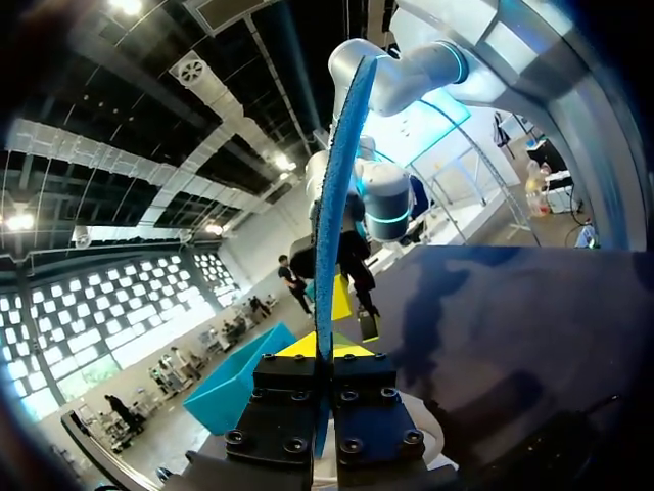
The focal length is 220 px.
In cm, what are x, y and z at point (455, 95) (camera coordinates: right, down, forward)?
(35.4, -42.2, 39.5)

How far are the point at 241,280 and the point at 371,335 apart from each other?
9.270 metres

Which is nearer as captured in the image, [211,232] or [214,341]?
[214,341]

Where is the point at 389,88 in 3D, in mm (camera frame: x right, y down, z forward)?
(113, -285, 290)

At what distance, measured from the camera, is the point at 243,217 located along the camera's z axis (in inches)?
334.17

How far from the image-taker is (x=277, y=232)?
8513 mm

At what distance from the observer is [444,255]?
0.633 m

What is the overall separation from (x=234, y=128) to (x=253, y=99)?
0.990 m

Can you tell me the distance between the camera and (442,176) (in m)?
3.401

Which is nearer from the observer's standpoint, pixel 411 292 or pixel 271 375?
pixel 271 375

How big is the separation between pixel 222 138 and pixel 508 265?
20.879 feet

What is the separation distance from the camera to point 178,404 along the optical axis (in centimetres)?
377.5

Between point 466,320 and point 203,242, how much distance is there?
9898 millimetres

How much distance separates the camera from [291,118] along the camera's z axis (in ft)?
19.918

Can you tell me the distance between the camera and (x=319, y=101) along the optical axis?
18.562 ft

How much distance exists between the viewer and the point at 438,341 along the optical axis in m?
0.311

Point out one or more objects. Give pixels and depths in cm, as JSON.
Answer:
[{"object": "insole", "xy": [332, 205], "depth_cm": 7.3}]

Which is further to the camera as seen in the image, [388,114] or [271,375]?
[388,114]
